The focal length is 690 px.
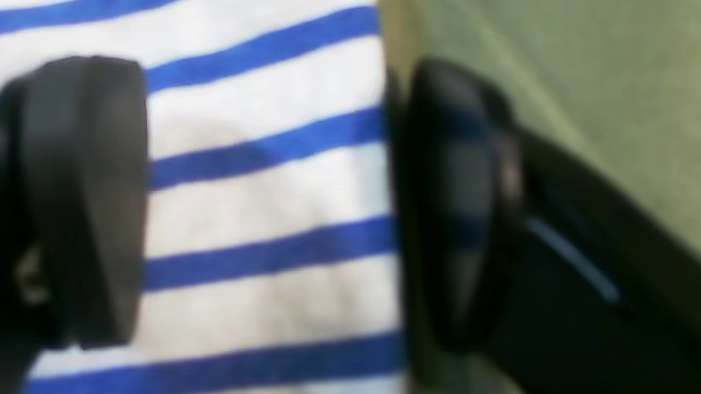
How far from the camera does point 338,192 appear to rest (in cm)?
11.7

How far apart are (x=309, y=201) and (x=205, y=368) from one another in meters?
0.03

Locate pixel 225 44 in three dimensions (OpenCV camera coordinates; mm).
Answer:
(-23, -28, 124)

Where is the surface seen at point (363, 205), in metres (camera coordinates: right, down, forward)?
(0.002, 0.001, 0.116)

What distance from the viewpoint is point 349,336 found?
114mm

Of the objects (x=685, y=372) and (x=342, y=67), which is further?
(x=342, y=67)

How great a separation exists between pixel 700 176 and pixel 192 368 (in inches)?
3.42

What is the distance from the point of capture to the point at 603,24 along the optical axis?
0.11m

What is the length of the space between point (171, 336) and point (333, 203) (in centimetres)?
3.7

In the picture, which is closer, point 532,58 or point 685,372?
point 685,372

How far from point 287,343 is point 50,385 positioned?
4.3 centimetres

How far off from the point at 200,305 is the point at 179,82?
41 millimetres

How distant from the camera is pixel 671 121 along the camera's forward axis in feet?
0.37

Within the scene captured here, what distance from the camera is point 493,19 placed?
0.12 m

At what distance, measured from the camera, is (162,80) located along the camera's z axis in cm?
12.5

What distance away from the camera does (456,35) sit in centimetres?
11.8

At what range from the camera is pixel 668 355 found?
0.07 meters

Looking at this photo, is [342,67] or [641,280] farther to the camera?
[342,67]

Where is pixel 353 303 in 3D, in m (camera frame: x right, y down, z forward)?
(0.000, 0.017, 0.114)

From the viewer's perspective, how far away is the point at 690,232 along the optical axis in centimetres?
11.1

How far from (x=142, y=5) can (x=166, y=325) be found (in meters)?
0.06
